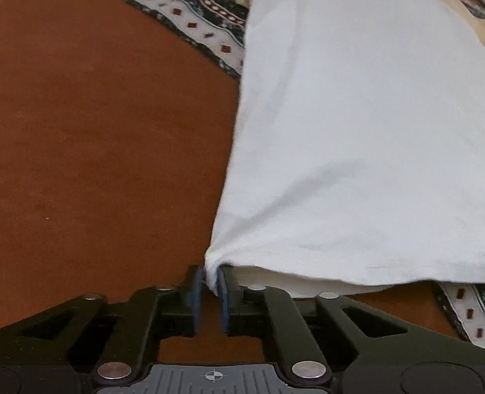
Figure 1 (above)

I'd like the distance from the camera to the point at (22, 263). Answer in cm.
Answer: Maybe 16.2 centimetres.
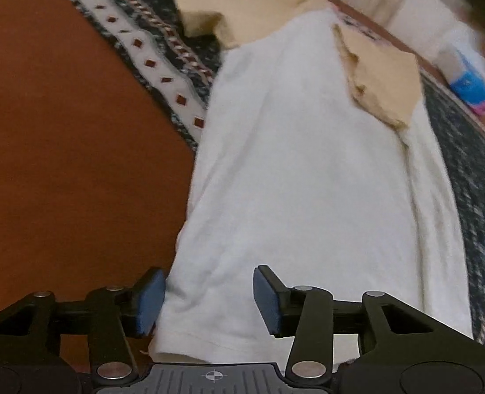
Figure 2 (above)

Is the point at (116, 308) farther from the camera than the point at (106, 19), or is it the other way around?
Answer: The point at (106, 19) is the more distant one.
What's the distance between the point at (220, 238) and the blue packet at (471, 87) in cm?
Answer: approx 62.4 centimetres
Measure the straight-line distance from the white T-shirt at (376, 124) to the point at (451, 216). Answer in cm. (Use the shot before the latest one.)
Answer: Roughly 8.3 centimetres in a straight line.
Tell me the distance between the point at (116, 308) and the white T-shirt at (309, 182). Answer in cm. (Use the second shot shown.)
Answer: It comes to 18.1 centimetres.
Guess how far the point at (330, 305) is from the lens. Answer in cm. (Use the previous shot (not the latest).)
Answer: Depth: 9.2 centimetres.
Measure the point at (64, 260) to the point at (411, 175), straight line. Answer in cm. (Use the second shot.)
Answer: Around 31.3 centimetres.
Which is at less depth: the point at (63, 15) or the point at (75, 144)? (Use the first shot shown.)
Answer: The point at (75, 144) is the nearer one.
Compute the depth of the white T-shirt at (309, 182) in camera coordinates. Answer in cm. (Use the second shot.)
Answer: Looks like 24.1 centimetres.
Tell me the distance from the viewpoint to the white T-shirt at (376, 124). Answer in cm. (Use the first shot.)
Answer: Around 21.6 centimetres.
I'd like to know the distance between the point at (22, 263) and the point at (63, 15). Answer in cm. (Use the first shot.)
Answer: 22.7 centimetres
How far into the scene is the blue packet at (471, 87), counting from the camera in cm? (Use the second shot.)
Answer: Close to 51.9 centimetres.
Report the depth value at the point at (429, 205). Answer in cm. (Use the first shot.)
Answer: About 19.9 centimetres.
